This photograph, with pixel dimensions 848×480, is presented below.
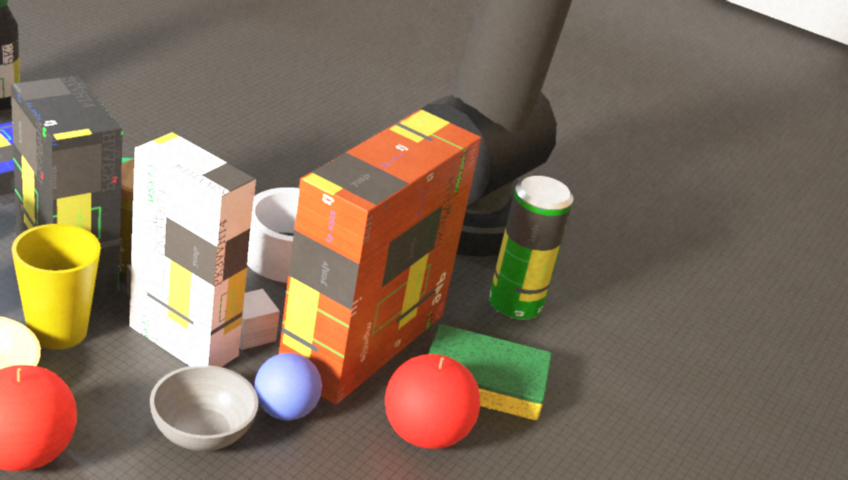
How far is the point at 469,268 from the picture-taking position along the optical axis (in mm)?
1170

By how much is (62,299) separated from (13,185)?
0.25 m

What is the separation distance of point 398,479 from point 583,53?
0.90 meters

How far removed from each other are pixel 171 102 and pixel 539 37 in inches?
18.95

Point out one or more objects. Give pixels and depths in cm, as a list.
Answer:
- box [189,250]: 92.4 cm
- sponge [498,369]: 100.8 cm

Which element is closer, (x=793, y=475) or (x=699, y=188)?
(x=793, y=475)

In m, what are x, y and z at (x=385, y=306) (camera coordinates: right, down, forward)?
(-0.032, 0.055, 0.972)

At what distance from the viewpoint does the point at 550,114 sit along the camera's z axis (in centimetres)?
118.8

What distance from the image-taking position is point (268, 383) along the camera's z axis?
92.1cm

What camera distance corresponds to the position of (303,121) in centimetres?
136.1

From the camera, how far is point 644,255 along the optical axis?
1.24 meters

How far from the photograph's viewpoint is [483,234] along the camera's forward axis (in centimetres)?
117.0

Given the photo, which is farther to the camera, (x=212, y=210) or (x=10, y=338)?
(x=10, y=338)

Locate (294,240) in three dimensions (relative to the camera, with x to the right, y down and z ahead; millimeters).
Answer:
(-102, 0, 921)

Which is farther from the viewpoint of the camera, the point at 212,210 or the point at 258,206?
the point at 258,206

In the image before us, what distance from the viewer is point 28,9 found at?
4.861ft

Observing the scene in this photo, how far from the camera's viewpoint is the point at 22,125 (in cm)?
98.4

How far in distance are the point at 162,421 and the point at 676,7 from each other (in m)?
1.26
